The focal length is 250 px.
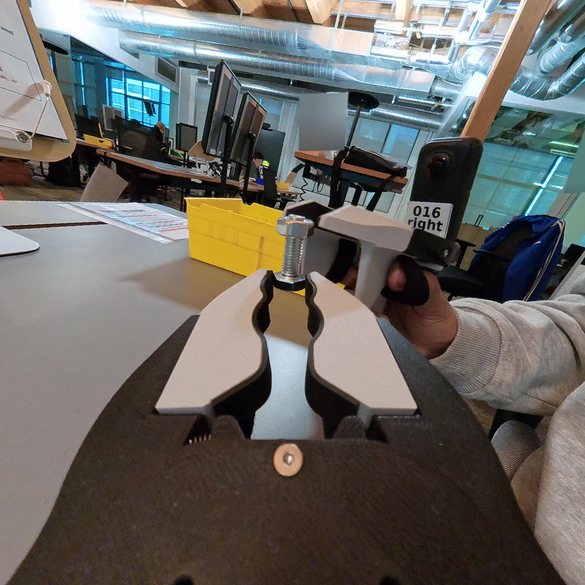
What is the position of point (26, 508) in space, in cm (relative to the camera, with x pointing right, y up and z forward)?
(-12.8, -10.4, 11.8)

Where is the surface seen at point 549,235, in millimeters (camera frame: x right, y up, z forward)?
(1667, 366, 1590)

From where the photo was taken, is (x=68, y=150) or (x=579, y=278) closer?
(x=579, y=278)

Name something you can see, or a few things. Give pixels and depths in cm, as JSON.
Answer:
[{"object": "nut", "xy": [295, 225], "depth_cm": 11.7}]

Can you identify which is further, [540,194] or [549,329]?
[540,194]

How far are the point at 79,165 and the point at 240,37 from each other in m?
3.502

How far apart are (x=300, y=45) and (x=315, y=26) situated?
308 mm

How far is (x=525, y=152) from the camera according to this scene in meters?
4.922

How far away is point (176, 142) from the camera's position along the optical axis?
3.236 m

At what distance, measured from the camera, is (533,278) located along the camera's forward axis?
1668mm

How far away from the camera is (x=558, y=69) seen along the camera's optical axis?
2.687 metres

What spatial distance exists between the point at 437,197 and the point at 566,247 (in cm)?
526.8

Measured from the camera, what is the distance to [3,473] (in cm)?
12.7

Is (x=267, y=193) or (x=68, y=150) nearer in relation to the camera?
(x=68, y=150)

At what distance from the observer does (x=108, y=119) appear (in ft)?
11.143

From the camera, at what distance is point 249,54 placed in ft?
14.933

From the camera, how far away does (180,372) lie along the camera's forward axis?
73 millimetres

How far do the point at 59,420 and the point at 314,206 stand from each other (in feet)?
0.689
